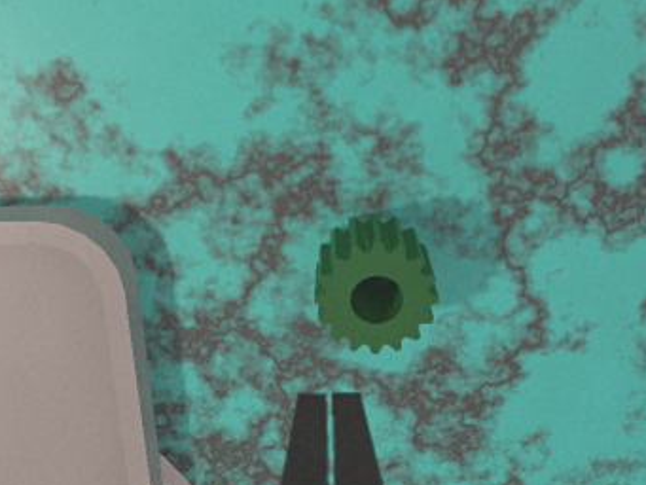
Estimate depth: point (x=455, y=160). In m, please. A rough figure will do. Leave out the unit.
0.20
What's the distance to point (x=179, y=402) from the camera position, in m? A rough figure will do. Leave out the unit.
0.23
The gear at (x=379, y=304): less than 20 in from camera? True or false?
True.
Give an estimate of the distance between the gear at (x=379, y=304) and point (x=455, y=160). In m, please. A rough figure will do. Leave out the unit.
0.04
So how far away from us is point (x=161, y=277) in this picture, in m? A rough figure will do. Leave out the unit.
0.22
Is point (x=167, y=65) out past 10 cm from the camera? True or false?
True.
